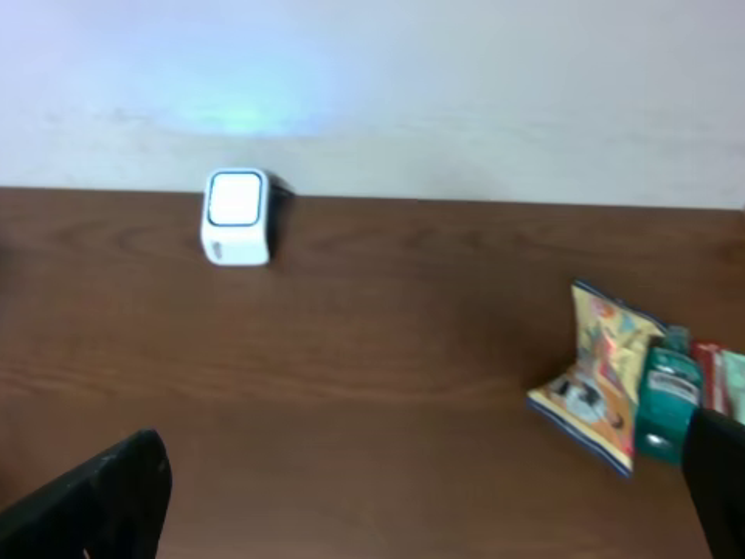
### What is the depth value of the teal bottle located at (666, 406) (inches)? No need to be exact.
24

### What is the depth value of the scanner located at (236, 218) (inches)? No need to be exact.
28

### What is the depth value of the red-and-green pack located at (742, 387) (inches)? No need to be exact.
25

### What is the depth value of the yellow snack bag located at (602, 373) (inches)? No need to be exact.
23

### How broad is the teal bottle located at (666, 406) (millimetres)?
73

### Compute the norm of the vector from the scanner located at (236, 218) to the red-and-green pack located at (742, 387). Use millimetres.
700

